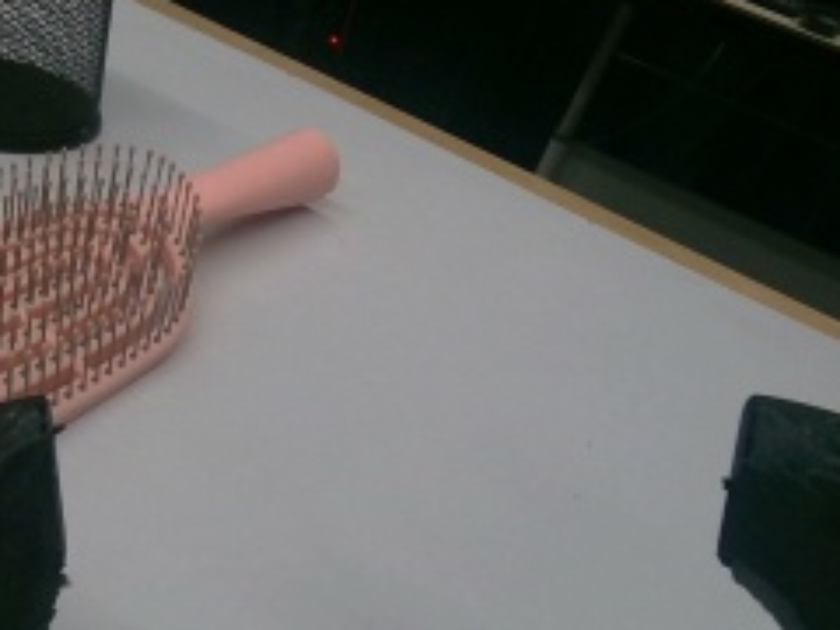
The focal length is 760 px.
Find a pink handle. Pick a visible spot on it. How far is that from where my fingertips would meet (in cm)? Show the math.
Where the fingertips would meet: at (387, 422), depth ≈ 11.2 cm
Pink handle: at (281, 176), depth ≈ 28.6 cm
Ahead = object depth − fingertip depth = 28.6 − 11.2 = 17.4 cm
Right of the fingertips ≈ -2.6 cm
Down from the fingertips ≈ -8.2 cm
Straight-line distance = √(ahead² + right² + down²) = √(17.4² + (-2.6)² + (-8.2)²) = 19.4 cm
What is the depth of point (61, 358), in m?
0.190
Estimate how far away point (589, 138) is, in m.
1.649
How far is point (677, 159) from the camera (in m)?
1.613
